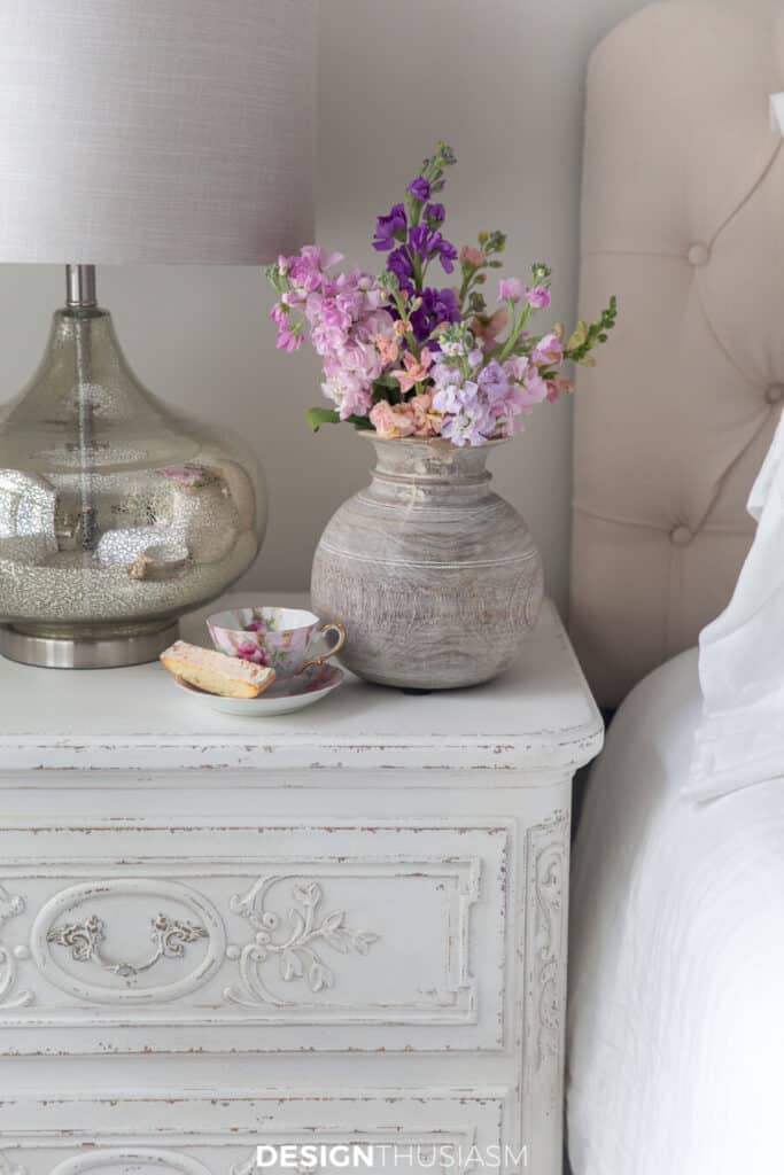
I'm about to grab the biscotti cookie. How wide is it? 0.1 ft
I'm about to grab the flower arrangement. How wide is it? 0.9 ft
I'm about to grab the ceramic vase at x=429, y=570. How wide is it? 0.7 ft
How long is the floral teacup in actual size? 0.4 ft
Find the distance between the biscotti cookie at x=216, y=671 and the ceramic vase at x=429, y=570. 0.7 ft
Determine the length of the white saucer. 0.4 ft
